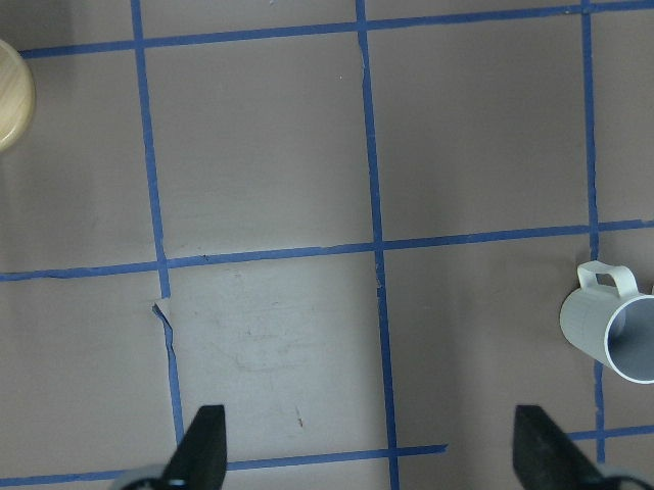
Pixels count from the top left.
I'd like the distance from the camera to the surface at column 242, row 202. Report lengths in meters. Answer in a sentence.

The surface at column 242, row 202 is at a depth of 0.524m.

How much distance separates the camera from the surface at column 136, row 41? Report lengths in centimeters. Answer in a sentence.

The z-distance from the camera to the surface at column 136, row 41 is 51.0cm.

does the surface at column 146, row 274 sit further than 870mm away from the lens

Nope

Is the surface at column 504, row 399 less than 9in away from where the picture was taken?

Nope

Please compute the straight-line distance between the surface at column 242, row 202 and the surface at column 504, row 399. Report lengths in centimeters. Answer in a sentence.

The straight-line distance between the surface at column 242, row 202 and the surface at column 504, row 399 is 37.2cm.

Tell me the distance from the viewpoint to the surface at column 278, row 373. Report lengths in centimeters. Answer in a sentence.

The distance between the lens and the surface at column 278, row 373 is 53.8cm.

